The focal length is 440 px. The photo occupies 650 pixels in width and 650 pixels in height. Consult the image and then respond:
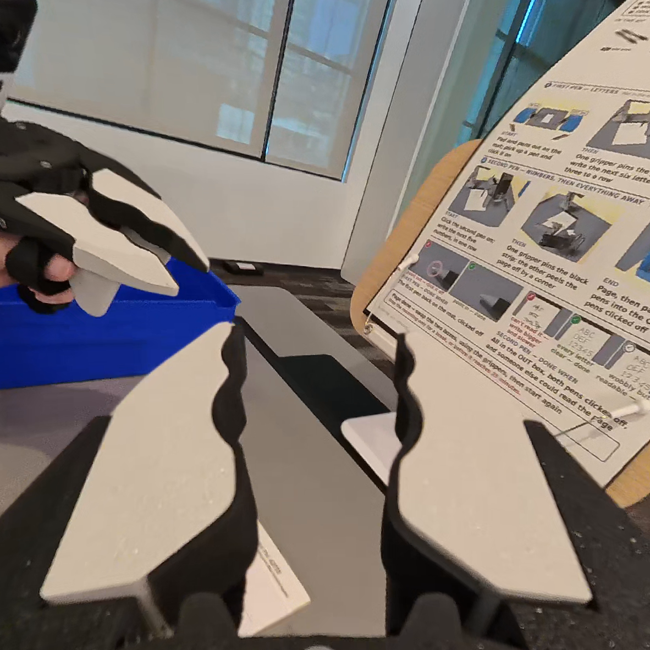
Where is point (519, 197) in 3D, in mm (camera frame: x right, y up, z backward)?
(176, 113, -417)

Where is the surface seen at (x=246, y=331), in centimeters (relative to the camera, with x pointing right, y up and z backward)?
(-12.6, -1.5, -71.0)

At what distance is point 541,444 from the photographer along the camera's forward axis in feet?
0.275

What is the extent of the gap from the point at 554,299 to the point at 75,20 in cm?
289.6

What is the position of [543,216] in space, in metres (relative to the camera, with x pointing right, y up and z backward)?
(0.187, 0.090, -0.393)

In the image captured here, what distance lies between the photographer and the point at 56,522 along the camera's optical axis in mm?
66

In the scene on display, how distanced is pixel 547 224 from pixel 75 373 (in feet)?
1.595

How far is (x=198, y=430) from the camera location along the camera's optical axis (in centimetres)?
8.5

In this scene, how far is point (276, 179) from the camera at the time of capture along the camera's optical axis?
3.268 meters

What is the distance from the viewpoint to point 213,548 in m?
0.063

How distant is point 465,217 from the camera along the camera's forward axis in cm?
45.2

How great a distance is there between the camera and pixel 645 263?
0.325m

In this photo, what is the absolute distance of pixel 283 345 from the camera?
69.7 cm

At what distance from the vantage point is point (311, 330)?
0.781 m

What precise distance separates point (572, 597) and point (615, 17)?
586 millimetres
